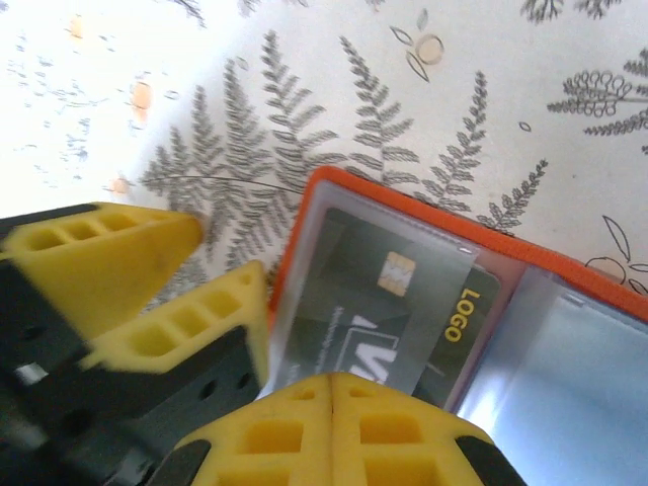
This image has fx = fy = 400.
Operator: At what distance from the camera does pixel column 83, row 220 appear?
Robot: around 135 millimetres
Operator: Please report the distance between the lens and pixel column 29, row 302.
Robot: around 118 millimetres
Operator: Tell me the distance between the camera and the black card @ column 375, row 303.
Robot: around 118 millimetres
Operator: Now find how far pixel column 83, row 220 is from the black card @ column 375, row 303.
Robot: around 103 millimetres
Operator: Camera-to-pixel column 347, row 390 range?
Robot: around 81 millimetres
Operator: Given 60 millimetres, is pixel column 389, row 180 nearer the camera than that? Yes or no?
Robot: no
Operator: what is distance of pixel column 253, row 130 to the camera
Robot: around 143 millimetres
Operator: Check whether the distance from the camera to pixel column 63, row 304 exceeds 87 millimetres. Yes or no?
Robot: yes
